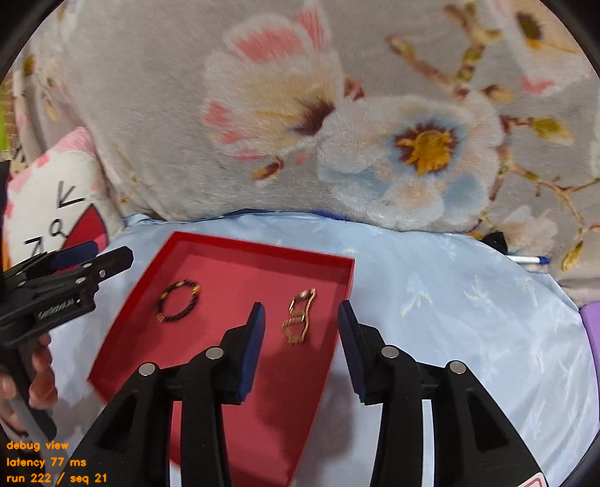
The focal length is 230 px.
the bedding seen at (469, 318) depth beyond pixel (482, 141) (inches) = 1.4
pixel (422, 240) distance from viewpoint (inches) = 11.1
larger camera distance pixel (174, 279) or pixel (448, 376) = pixel (174, 279)
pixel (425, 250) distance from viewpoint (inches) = 10.6
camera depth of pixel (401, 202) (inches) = 10.8
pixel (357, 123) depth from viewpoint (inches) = 8.1
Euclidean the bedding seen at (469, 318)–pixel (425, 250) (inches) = 4.2
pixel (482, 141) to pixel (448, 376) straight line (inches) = 9.1
